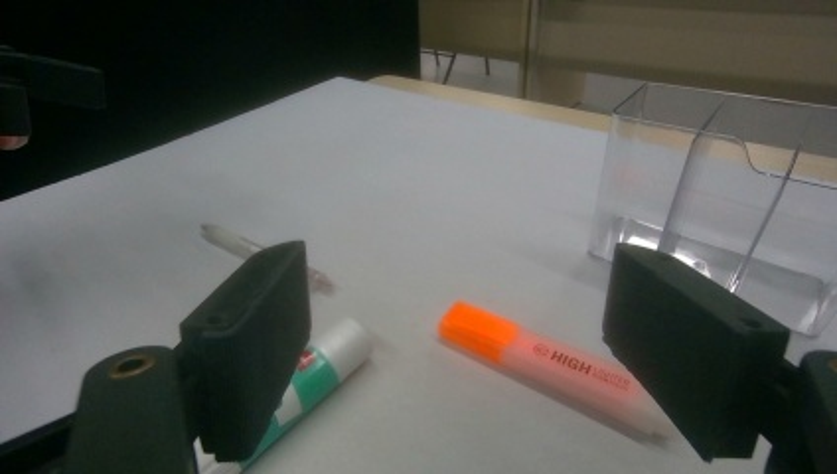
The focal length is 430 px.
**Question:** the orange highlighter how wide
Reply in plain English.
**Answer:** About 1.1 inches, judging by the image.

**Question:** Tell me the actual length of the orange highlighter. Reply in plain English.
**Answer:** I make the orange highlighter about 4.5 inches.

